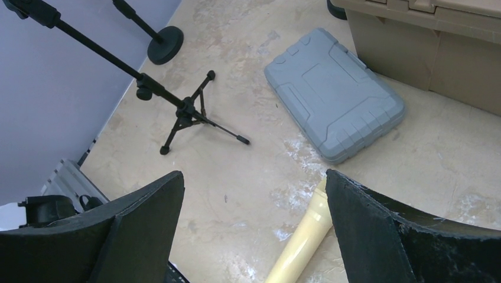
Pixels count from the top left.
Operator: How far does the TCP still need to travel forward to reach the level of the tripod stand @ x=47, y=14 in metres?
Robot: 0.194 m.
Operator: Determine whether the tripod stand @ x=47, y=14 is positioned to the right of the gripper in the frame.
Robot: No.
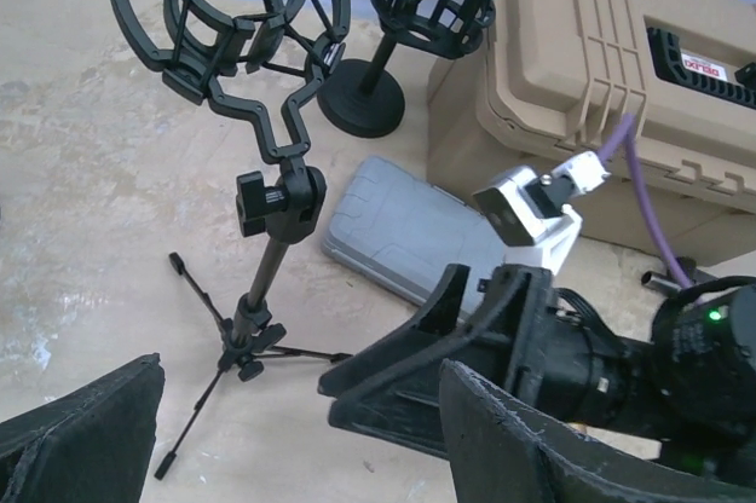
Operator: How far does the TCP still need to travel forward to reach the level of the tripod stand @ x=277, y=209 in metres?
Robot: 0.075 m.
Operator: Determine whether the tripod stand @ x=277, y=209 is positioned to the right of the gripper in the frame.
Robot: No.
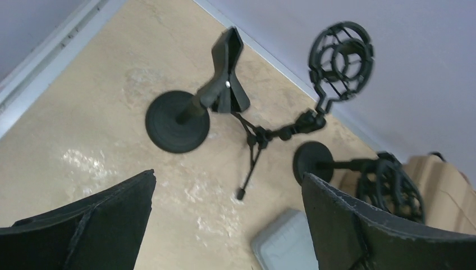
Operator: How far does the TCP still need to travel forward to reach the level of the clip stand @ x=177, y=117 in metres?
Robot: 0.207 m.
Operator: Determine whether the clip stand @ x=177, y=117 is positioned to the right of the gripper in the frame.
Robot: No.
